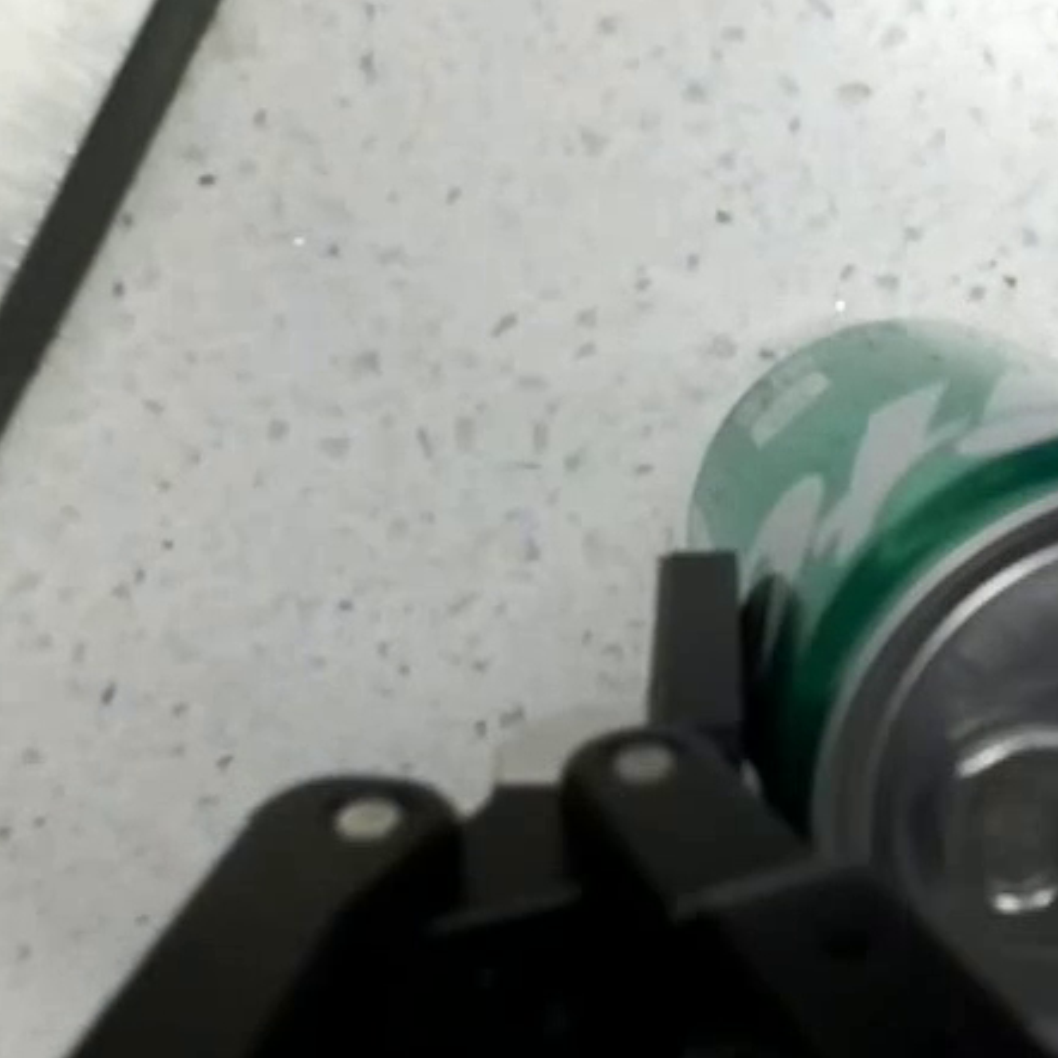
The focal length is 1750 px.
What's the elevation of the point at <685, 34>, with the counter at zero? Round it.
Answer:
0 centimeters.
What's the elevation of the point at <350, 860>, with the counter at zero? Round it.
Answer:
12 centimeters.
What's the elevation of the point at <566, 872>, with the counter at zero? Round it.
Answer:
11 centimeters.
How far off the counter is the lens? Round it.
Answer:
23 centimeters.
